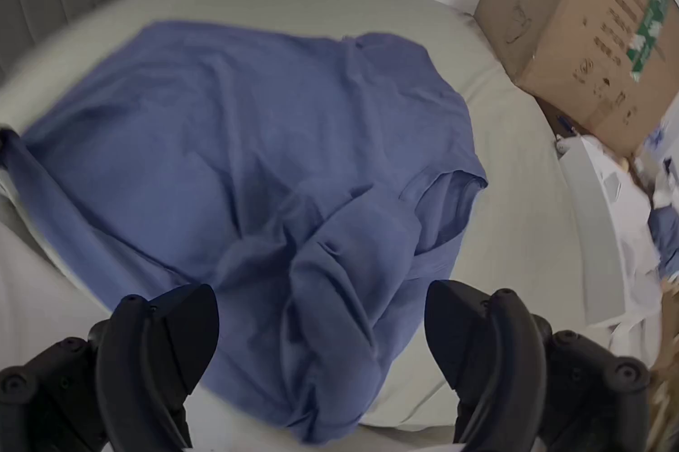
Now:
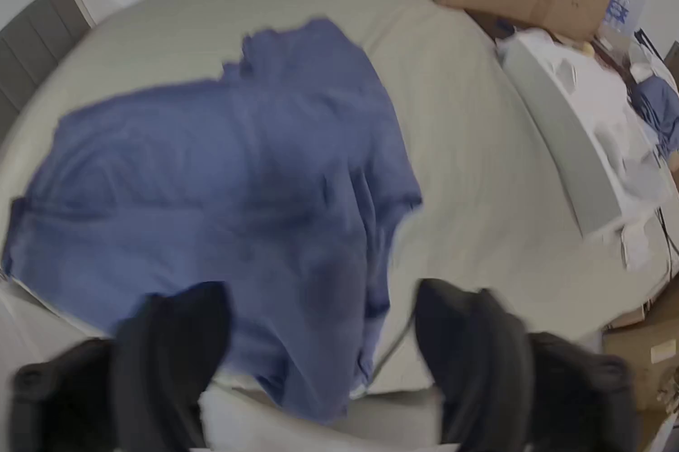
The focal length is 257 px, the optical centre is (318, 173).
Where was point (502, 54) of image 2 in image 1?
[562, 149]
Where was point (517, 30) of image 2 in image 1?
[576, 132]
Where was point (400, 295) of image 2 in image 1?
hidden
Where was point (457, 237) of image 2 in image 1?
hidden
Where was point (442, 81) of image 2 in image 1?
[515, 156]
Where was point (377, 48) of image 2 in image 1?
[470, 103]
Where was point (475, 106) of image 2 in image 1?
[537, 188]
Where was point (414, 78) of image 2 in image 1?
[494, 145]
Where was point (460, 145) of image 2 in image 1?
[522, 218]
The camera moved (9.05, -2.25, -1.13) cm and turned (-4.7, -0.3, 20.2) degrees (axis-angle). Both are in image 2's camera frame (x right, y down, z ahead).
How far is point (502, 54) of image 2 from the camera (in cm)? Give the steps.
In image 1: (562, 149)
Lens distortion: too large to triangulate
Depth ≈ 32.6 cm
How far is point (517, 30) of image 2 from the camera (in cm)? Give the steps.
In image 1: (576, 132)
Lens distortion: too large to triangulate
Depth ≈ 37.9 cm
